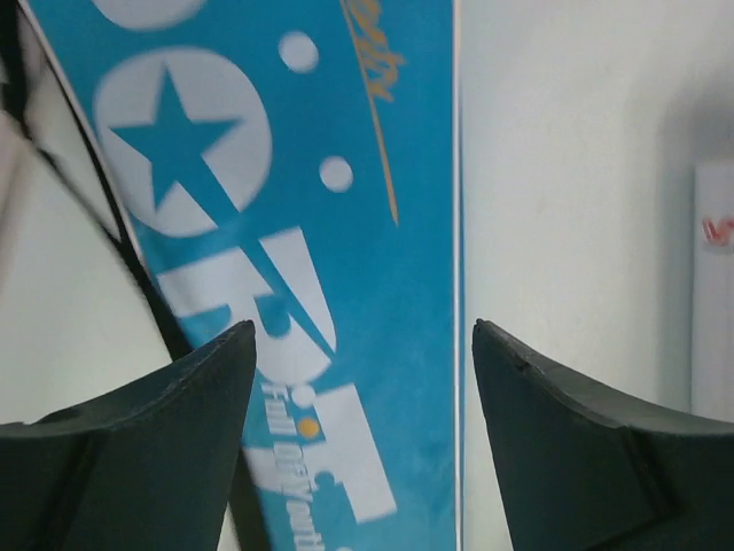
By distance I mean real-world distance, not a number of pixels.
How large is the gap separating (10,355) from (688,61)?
459 mm

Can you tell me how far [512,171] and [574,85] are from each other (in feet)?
0.195

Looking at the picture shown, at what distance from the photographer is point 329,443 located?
10.04 inches

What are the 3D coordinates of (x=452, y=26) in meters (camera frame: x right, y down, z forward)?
(0.044, -0.135, 0.239)

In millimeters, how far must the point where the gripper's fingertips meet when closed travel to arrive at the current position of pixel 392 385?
111

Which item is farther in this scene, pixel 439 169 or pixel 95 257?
pixel 95 257

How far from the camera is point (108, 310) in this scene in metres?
0.287

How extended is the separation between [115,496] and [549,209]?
263 mm

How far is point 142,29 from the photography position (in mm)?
223

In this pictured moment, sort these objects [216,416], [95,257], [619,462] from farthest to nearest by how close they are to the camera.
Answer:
[95,257]
[216,416]
[619,462]

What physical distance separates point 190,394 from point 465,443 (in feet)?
0.784

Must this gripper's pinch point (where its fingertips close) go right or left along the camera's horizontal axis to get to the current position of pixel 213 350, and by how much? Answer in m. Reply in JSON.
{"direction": "left", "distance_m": 0.038}

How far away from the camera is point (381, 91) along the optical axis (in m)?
0.231

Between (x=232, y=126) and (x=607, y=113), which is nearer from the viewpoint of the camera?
(x=232, y=126)

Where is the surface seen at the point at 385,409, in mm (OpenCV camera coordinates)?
(8, 73, 253)

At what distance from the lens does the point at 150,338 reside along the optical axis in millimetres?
290

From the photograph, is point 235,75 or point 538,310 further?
point 538,310

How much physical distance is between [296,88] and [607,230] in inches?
7.86

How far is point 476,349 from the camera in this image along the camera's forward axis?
147 millimetres

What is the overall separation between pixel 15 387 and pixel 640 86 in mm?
439

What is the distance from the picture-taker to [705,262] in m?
0.247

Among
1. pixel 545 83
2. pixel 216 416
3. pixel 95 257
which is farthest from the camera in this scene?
pixel 95 257

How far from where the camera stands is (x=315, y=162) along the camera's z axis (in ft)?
0.765

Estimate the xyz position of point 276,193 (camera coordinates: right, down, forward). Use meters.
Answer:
(-0.049, -0.045, 0.235)

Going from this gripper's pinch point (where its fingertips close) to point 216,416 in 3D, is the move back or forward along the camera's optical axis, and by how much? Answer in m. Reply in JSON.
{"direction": "back", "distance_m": 0.041}

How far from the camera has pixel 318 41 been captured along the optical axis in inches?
8.88

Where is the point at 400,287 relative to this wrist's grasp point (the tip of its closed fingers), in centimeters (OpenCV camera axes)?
(1.8, -1.3, 9.6)
